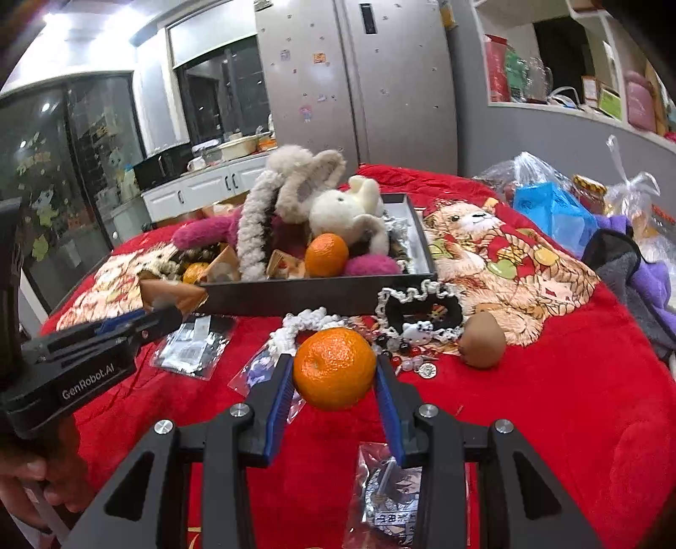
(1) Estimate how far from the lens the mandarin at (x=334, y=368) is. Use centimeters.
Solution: Depth: 9.9 centimeters.
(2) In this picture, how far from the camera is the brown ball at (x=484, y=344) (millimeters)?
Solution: Close to 146 millimeters.
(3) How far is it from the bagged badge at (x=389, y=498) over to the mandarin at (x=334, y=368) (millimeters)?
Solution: Around 78 millimeters, point to point.
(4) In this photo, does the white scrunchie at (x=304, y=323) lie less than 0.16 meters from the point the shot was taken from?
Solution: No
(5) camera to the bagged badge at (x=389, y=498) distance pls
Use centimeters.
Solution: Looks like 9.7 centimeters.
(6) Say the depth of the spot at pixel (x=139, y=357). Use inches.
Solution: That's 8.1 inches.
